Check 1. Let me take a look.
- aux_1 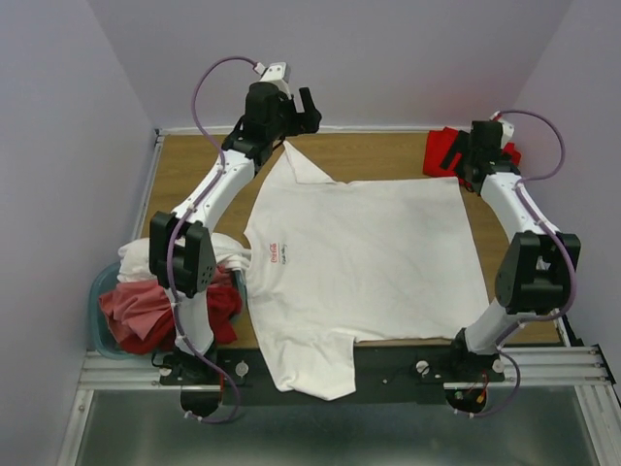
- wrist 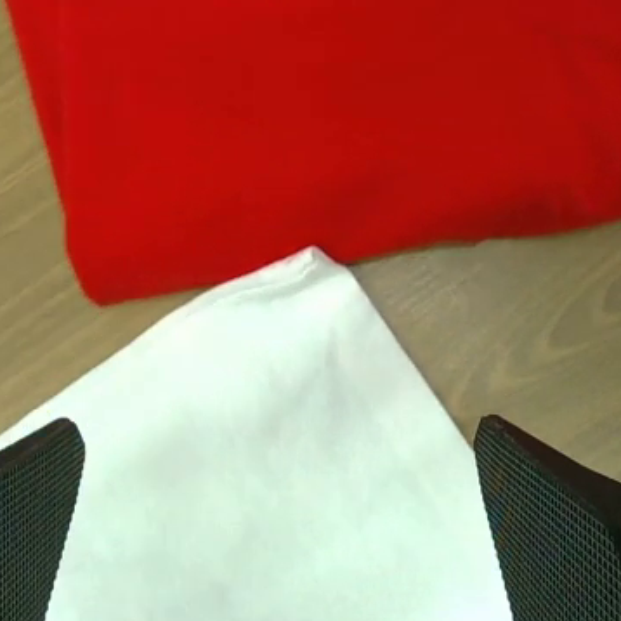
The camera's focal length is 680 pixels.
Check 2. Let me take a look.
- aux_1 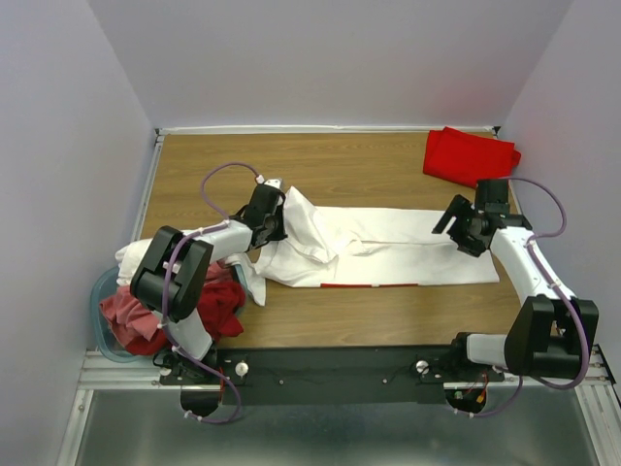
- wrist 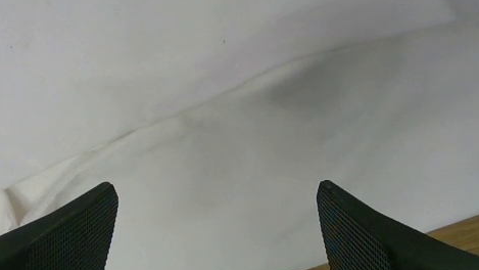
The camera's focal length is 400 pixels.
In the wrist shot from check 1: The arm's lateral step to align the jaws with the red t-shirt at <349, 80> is 0.026 metres to the right.
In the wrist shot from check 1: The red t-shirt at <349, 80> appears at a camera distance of 0.259 metres.
